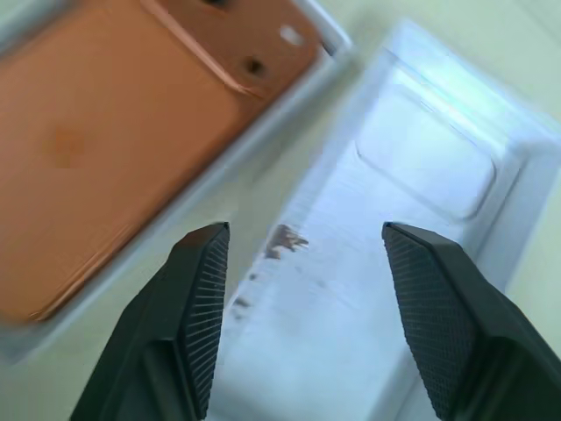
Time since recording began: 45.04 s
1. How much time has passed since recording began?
45.04 s
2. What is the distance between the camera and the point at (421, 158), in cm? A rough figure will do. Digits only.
19
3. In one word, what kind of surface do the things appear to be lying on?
Table
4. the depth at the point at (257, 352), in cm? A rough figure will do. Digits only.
16
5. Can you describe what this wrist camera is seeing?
Two dark, ridged gripper fingers reach in from the bottom of the view, over a pale, shallow tray or box with a brownish mark near its left edge. To the upper left is a flat orange-brown object with rounded corners, sitting in another pale tray or box. The view is somewhat blurry.
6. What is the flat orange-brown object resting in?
A pale tray or box
